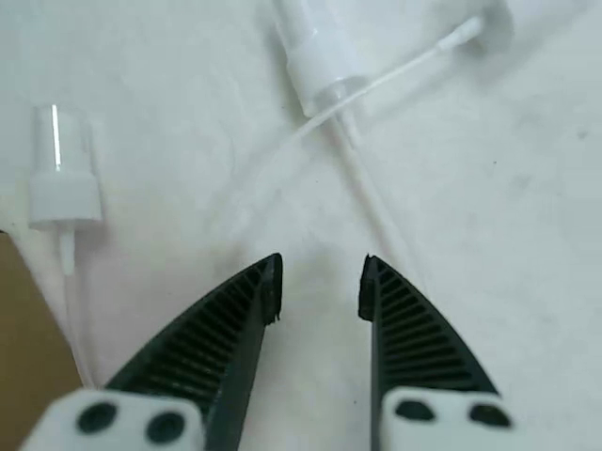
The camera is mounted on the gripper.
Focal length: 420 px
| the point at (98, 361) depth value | 16.0 centimetres |
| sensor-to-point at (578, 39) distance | 14.5 centimetres |
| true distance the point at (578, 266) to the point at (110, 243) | 16.6 centimetres |
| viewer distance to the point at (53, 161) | 14.7 centimetres |
